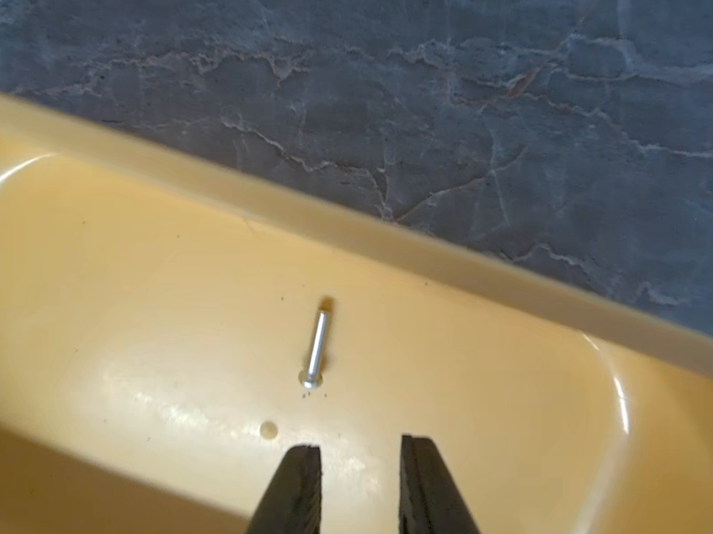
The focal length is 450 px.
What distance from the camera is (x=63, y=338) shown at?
0.498 feet

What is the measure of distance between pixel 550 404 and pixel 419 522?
0.09 meters

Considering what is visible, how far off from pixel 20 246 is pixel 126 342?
0.04 meters

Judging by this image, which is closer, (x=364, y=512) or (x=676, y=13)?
(x=676, y=13)

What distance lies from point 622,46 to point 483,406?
111 mm

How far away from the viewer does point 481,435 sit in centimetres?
15.2

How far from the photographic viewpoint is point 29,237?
14.4cm

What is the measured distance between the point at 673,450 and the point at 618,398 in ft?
0.06

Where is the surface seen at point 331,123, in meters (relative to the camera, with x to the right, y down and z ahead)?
(-0.008, -0.041, 0.133)

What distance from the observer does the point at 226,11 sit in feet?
0.42

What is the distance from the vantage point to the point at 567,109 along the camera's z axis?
129 mm

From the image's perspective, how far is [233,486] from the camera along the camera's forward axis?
0.529 ft

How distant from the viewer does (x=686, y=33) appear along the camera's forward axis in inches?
4.86

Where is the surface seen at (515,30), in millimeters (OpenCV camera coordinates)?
(47, -65, 125)

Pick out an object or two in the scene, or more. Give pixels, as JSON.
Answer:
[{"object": "box", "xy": [422, 244]}]

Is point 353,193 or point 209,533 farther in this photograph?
point 209,533

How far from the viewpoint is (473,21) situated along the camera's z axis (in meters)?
0.12
